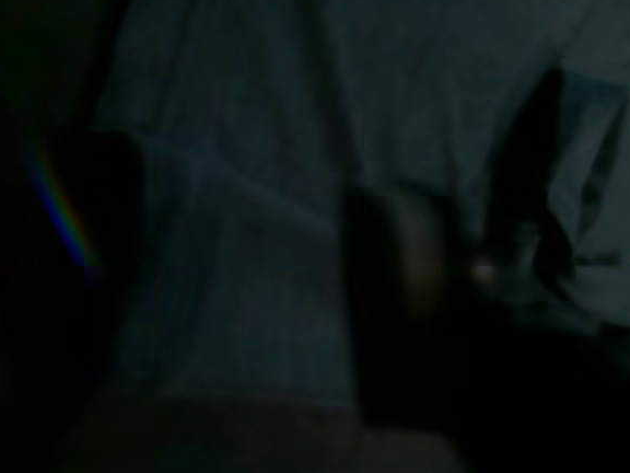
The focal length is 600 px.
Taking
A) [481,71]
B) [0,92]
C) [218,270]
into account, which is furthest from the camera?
[481,71]

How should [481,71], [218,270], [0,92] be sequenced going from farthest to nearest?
1. [481,71]
2. [218,270]
3. [0,92]

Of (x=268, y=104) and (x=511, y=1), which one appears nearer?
(x=268, y=104)

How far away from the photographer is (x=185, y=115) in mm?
135

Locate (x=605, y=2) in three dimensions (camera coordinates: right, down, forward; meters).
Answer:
(0.140, -0.114, 0.313)

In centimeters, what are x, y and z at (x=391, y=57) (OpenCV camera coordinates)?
(2.3, -5.6, 19.1)

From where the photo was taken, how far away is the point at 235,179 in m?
0.150

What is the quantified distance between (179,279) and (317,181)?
2.02 inches

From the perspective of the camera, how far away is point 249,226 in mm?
154

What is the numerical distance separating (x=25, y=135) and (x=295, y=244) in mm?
81

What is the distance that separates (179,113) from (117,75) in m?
0.019

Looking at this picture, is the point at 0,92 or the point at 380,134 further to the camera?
the point at 380,134

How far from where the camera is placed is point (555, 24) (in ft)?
0.911

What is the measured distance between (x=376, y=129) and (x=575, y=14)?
0.522 feet

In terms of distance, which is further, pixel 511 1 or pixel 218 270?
pixel 511 1

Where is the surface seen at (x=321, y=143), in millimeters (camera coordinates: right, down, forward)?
(1, -26, 170)

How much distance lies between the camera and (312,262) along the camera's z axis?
0.172 m

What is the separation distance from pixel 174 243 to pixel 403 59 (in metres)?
0.102

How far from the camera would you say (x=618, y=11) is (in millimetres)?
326

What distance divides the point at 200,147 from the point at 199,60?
20 millimetres

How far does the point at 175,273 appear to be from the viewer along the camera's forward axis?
0.460 ft

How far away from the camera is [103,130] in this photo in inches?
4.61

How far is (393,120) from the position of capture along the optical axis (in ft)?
0.641
